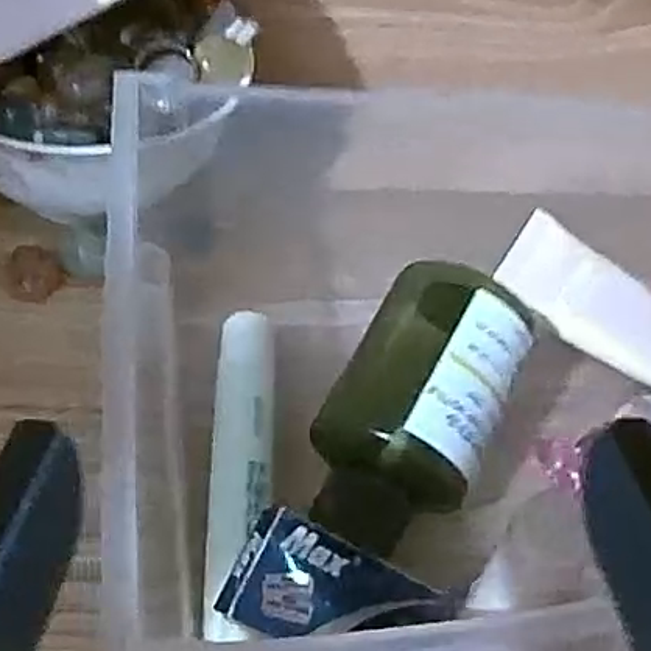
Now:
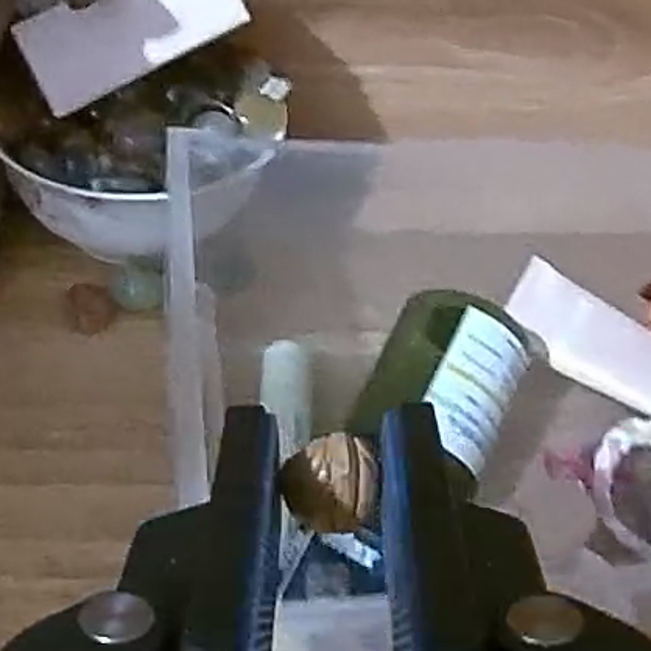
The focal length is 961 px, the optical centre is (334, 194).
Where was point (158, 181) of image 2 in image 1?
[105, 132]
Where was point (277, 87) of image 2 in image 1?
[244, 30]
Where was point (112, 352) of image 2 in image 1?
[56, 323]
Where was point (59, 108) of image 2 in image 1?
out of view
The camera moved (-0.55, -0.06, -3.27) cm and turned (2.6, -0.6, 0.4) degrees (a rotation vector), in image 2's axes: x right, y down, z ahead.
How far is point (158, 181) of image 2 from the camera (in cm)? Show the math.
Match in image 1: (105, 132)
Lens distortion: small
Corrected for the turn = (105, 132) rotated by (-2.6, 0.6, -0.4) degrees = (116, 177)
Disparity in x = 116 − 158 = -42 px
Pixels from centre = 116 − 334 = -218 px
Depth = (focal length × move right − pixels from centre × move ahead) / disparity = (961 × (-0.55) − (-218) × (-3.27)) / (-42) = (-528.55 − 712.86) / (-42) = -1241.41 / (-42) = 29.6 cm
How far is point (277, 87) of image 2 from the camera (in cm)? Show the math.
Match in image 1: (244, 30)
Lens distortion: small
Corrected for the turn = (244, 30) rotated by (-2.6, 0.6, -0.4) degrees = (254, 75)
Disparity in x = 254 − 277 = -23 px
Pixels from centre = 254 − 334 = -80 px
Depth = (focal length × move right − pixels from centre × move ahead) / disparity = (961 × (-0.55) − (-80) × (-3.27)) / (-23) = (-528.55 − 261.6) / (-23) = -790.15 / (-23) = 34.4 cm
